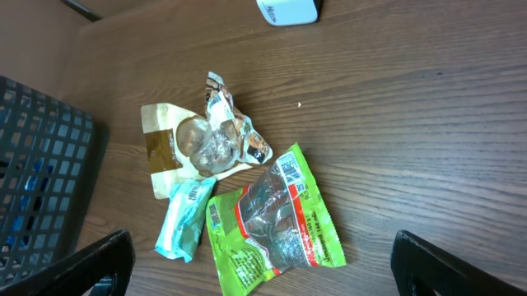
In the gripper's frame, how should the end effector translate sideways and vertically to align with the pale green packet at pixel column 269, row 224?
0.4 in to the right / 5.6 in down
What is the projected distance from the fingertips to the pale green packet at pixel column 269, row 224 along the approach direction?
6.8 in
